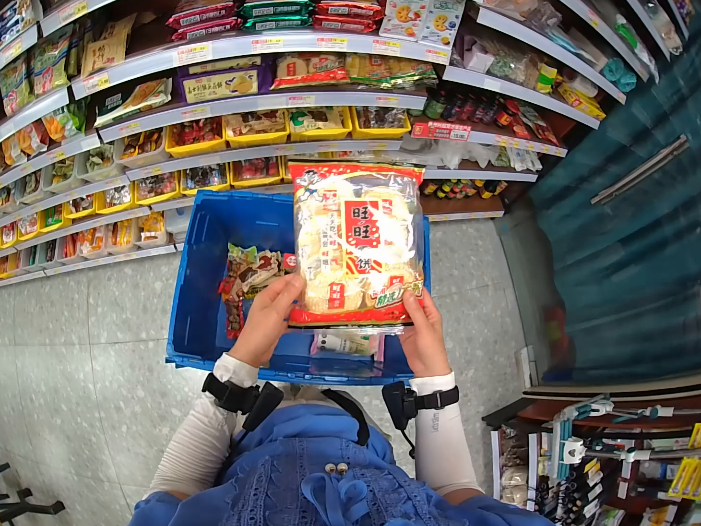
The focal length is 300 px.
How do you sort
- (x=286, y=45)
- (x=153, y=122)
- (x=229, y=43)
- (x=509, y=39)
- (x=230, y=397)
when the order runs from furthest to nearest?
(x=509, y=39) → (x=153, y=122) → (x=286, y=45) → (x=229, y=43) → (x=230, y=397)

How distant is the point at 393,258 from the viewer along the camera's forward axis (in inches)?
14.82

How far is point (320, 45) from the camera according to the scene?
0.48m

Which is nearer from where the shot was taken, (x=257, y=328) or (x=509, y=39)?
(x=257, y=328)

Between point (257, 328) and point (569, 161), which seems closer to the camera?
point (257, 328)

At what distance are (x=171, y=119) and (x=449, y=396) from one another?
2.629 feet

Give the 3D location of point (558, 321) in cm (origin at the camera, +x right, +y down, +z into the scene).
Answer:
(140.3, 38.8, 158.5)

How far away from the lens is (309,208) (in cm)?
37.6

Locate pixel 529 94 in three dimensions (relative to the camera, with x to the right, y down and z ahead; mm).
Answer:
(554, -511, 664)

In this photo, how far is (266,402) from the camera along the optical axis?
1.070 feet

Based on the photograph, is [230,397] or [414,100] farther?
[414,100]

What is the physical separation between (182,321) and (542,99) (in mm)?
1182

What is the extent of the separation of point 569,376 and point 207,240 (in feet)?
5.86

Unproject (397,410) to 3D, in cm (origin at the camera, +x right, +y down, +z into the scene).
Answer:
(6.7, 20.5, 37.1)

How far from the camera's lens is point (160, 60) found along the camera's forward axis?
0.39 meters

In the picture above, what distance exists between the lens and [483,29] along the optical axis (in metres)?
0.65

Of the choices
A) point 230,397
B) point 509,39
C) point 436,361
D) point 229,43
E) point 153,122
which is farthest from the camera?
point 509,39

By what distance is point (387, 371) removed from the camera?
0.83 meters

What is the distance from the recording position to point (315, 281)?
365 mm

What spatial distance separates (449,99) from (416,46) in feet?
1.00

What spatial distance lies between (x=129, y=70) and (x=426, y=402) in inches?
31.37

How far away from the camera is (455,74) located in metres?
0.62

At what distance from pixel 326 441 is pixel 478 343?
4.322 ft
